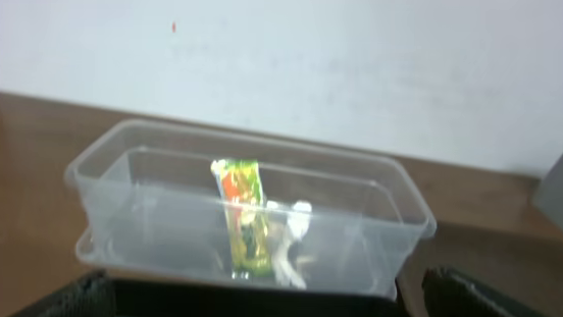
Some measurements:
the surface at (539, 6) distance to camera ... 528 mm
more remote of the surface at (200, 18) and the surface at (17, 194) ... the surface at (200, 18)
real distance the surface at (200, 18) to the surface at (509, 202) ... 594 mm
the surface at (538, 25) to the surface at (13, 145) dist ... 825 mm
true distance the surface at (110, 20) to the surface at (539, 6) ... 685 mm
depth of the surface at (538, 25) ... 539 mm
